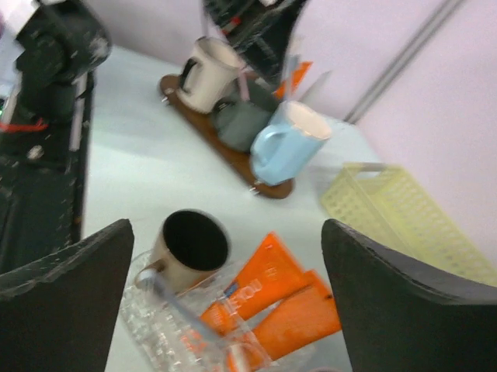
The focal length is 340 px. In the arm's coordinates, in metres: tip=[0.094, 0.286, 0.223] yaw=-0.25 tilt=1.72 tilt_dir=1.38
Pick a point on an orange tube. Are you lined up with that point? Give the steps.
Orange tube: pixel (271, 278)
Going straight down, the gripper lands: below the image
Error right in the image ~ 0.074 m
Error up in the image ~ 0.043 m
Image right, in the arm's axes = (cos(yaw), sin(yaw)) = (cos(-0.25), sin(-0.25)) = (0.969, -0.247)
Image up, in the arm's axes = (-sin(yaw), cos(yaw)) = (0.247, 0.969)
Move = error right * image right + error up * image up = 0.074 * (0.969, -0.247) + 0.043 * (0.247, 0.969) = (0.082, 0.023) m
Goal = tip + move = (0.094, 0.286) + (0.082, 0.023) = (0.176, 0.309) m
Length of the move = sqrt(0.082**2 + 0.023**2) = 0.085 m
Lined up (within 0.02 m)? 0.085 >= 0.02, so no
